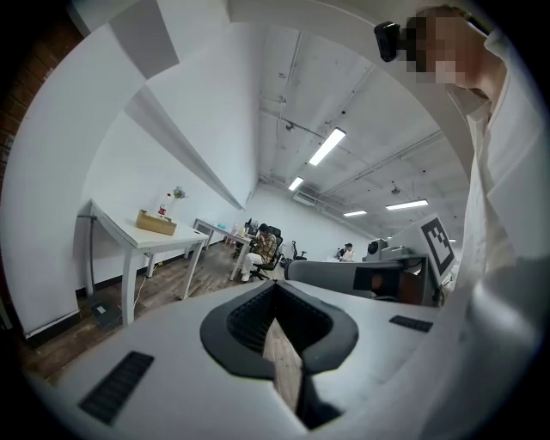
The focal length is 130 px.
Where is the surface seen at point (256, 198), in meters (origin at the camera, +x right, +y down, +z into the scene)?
(-0.730, -0.948, 5.623)

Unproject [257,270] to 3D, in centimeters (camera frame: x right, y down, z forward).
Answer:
(-29.7, 95.7, 234.5)

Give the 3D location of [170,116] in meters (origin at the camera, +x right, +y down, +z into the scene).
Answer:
(-0.727, -0.734, 0.629)

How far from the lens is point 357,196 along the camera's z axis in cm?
435.3

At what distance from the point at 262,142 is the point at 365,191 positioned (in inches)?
144.47

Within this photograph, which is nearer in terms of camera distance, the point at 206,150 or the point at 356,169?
the point at 206,150

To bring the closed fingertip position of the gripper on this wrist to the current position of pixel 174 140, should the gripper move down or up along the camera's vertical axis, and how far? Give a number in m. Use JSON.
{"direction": "up", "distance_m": 0.791}

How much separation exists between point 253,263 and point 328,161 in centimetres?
319.4

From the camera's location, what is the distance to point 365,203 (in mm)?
4575

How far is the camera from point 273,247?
2.53m

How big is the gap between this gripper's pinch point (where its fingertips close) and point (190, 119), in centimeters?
133.9

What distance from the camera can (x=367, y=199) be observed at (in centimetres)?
427.2

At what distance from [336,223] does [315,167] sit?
10.593ft

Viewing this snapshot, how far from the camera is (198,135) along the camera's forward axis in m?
1.04

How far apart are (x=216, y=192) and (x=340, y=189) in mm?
4161

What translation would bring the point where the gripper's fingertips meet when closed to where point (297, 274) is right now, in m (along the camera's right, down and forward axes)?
(0.014, -0.004, 0.000)

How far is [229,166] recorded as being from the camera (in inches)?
84.21

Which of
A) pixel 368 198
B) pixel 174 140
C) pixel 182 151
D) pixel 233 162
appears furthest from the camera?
pixel 368 198

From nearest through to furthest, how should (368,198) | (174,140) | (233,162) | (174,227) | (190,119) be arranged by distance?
1. (174,227)
2. (190,119)
3. (174,140)
4. (233,162)
5. (368,198)

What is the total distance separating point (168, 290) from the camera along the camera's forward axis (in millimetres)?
1123

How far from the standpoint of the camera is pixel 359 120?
5.764 feet

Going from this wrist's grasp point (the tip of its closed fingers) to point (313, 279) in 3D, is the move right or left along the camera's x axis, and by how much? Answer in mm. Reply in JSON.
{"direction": "right", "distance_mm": 26}

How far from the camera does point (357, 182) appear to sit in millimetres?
3608

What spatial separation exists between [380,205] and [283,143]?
4.29m

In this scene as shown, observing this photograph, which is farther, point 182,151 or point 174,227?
point 182,151

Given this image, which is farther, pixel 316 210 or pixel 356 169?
pixel 316 210

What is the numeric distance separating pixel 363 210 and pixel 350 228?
80.01 inches
